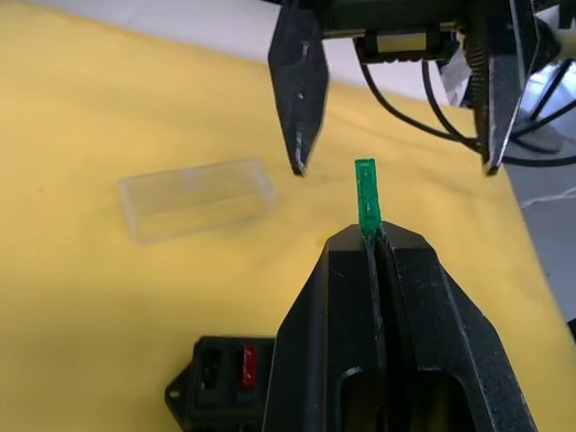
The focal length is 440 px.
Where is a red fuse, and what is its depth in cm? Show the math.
Location: (247, 380)
Edge pixels: (248, 344), (248, 390)
Size in pixels = 390 − 344 = 46 px
True size ≈ 1.9 cm
Depth = focal length × true size / size in pixels = 440 × 1.9 / 46 = 18.2 cm
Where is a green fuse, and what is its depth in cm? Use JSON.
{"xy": [365, 166], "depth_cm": 10.7}
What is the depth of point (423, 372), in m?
0.058
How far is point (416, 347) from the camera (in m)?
0.060
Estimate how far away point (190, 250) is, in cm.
26.4
